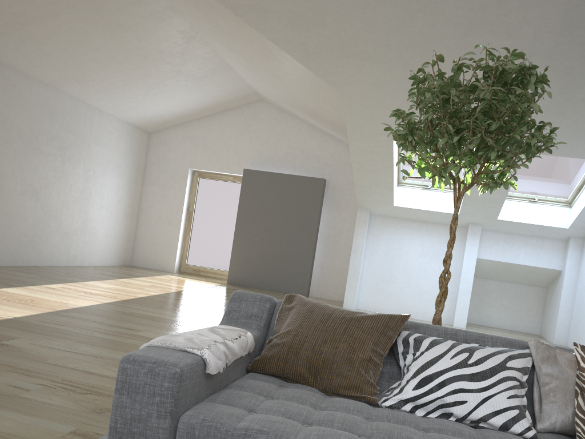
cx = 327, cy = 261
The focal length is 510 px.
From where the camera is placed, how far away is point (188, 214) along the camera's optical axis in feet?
34.5

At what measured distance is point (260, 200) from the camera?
9689 millimetres

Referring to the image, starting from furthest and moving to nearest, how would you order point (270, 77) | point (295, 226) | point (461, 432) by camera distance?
1. point (295, 226)
2. point (270, 77)
3. point (461, 432)

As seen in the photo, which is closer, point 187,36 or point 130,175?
point 187,36

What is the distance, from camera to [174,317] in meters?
5.28

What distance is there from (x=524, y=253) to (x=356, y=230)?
2.77 meters

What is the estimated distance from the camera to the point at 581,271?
7.83m

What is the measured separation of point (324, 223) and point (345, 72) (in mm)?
4372

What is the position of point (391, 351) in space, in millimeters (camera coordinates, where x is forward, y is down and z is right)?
(2082, 368, 263)

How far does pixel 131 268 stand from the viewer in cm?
997

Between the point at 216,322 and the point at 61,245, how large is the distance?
4.58 m

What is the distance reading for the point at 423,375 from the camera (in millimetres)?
1817

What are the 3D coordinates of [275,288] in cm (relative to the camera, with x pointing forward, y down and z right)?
(962, 51, -100)

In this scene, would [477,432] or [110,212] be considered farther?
[110,212]

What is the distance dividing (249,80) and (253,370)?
7.67 metres

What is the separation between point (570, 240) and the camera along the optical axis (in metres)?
7.98

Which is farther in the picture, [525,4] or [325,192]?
[325,192]

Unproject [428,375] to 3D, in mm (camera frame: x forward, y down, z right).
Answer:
(1808, 407, 361)

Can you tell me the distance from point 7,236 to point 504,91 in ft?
24.5

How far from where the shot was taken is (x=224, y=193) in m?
10.4

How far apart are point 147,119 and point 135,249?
265 cm

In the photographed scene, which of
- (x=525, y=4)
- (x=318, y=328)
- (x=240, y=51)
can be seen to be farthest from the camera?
(x=240, y=51)

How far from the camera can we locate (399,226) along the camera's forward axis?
341 inches
